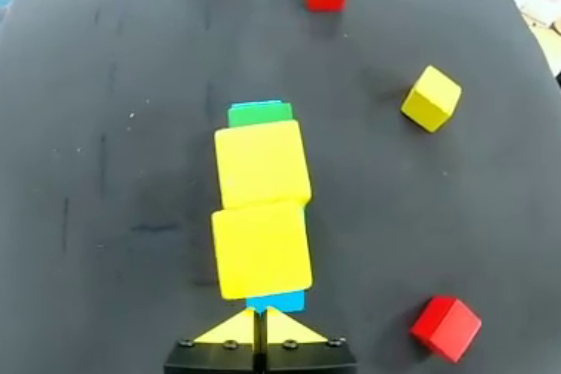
1. A vertical partition drawn in the image halfway between the red cube located at (446, 325) and the bright yellow cube located at (260, 157) splits the picture in two. Which part holds the red cube located at (446, 325): left or right?
Right
2. An arrow drawn on the photo from the red cube located at (446, 325) to the bright yellow cube located at (260, 157) points which way horizontally, left or right?
Left
